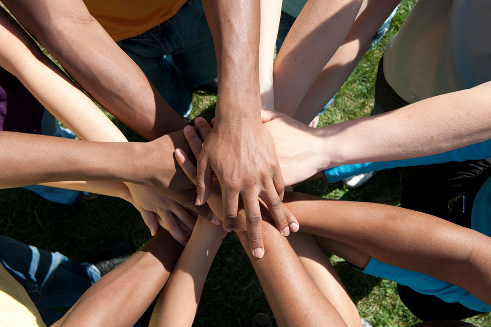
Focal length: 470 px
> whats closer to the camera the spot at pixel (219, 17) or the white sneaker located at (358, 179)
the spot at pixel (219, 17)
> Find the distance between the dark shoe located at (110, 256) and the camera. Give it in centimeters.
approximately 146.1 centimeters
> Depth reading at the spot at pixel (161, 171) in centimeters?
approximately 95.0 centimeters
